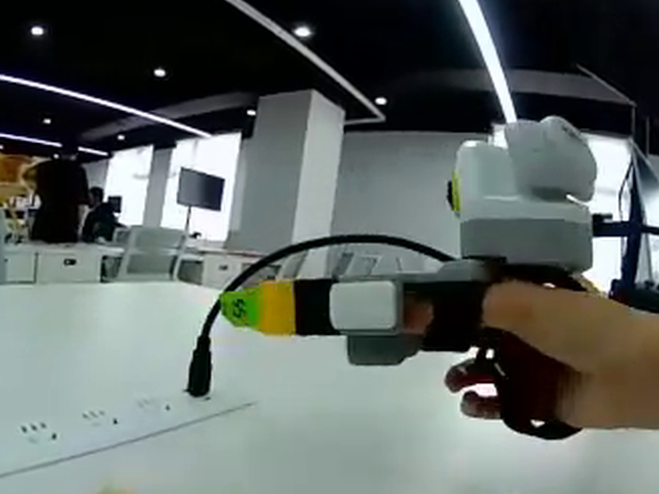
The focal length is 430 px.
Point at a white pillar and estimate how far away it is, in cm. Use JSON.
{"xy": [296, 149], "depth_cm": 404.4}
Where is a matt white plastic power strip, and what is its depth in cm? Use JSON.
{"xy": [15, 446], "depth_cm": 17.6}
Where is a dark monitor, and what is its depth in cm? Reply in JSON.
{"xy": [201, 189], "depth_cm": 397.2}
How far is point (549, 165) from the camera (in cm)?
15.4
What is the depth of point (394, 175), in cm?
499.6
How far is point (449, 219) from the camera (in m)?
4.61
